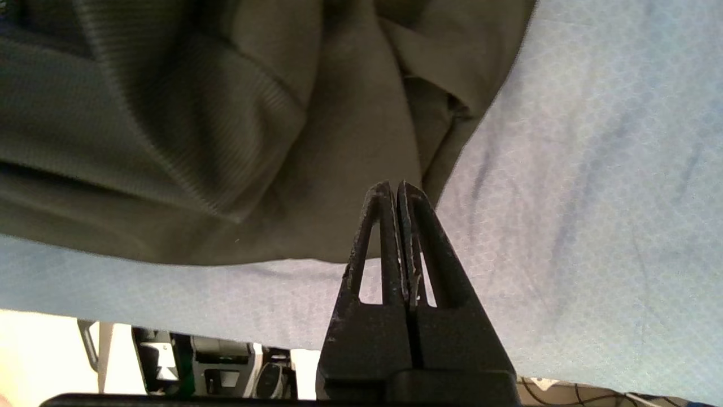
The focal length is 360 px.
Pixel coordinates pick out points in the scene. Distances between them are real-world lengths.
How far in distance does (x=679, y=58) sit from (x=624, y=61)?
3.1 centimetres

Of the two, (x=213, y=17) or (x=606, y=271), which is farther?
(x=606, y=271)

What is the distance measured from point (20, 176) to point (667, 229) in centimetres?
40.0

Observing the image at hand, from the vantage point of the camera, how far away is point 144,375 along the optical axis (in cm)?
83.4

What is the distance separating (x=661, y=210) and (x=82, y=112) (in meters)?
0.349

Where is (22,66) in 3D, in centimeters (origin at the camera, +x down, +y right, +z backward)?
(-5.8, -14.2, -15.0)

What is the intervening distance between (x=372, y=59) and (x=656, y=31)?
17.5 cm

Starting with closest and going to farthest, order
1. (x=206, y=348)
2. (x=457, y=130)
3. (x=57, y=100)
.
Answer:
1. (x=57, y=100)
2. (x=457, y=130)
3. (x=206, y=348)

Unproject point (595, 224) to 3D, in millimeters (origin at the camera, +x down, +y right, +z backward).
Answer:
(14, 166, -257)

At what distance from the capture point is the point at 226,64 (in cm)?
15.8

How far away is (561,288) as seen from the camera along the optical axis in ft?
0.908

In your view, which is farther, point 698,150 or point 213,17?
point 698,150

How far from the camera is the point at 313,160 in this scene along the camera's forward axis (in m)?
0.208

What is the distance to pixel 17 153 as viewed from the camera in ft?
0.521

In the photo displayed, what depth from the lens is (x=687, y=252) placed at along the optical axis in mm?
261

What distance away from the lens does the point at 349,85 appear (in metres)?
0.186

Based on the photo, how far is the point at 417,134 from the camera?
22.0cm
